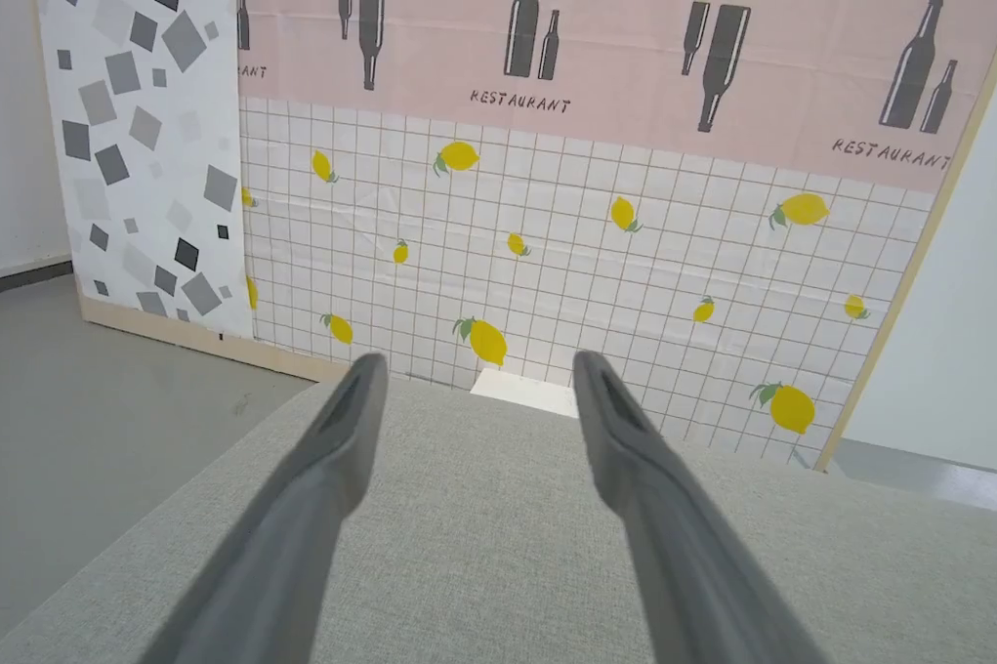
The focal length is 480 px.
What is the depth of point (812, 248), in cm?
76.5
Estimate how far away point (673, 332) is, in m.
0.873
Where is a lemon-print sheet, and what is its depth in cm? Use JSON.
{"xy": [508, 250], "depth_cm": 88.9}
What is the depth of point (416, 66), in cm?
80.6
